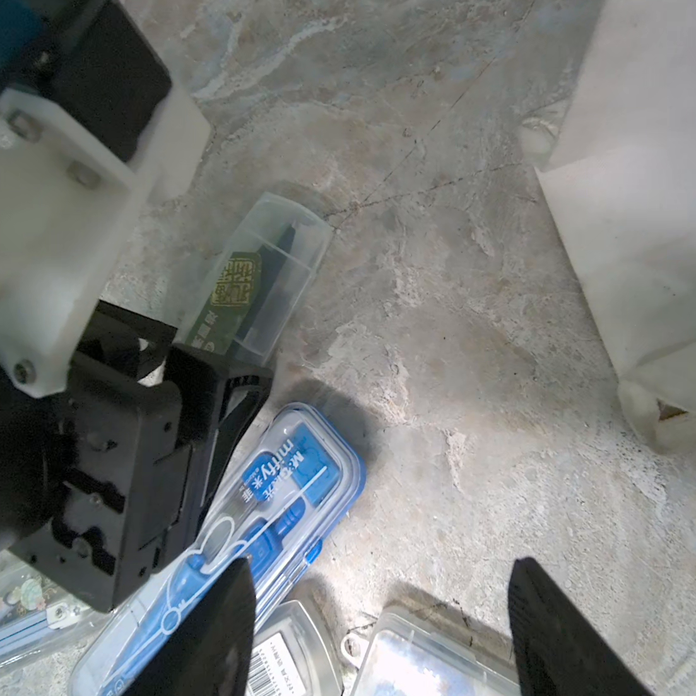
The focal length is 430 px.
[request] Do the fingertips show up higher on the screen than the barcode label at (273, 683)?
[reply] Yes.
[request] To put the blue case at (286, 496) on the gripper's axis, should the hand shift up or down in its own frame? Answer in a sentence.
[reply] To aim directly at the blue case at (286, 496), the end effector must shift, in its own frame, down.
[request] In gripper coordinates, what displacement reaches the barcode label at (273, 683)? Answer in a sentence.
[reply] Shift 4.4 cm to the left, 12.1 cm down and 4.2 cm forward.
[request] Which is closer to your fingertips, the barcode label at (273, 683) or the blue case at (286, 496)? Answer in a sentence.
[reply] Go with the blue case.
